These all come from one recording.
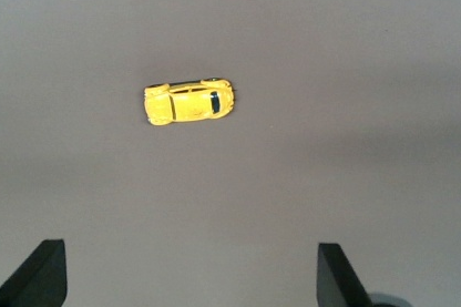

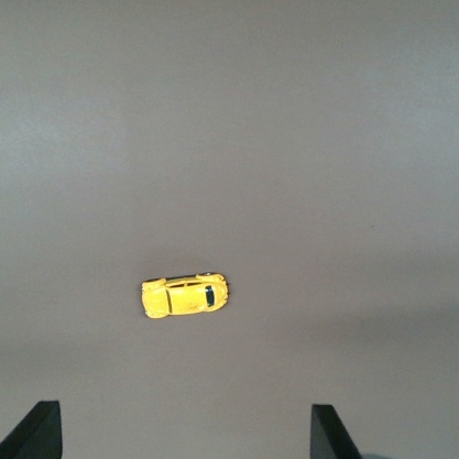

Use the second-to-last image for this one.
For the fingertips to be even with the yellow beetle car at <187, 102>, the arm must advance 33.5 centimeters.
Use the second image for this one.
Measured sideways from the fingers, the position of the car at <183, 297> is 2.7 centimeters to the left.
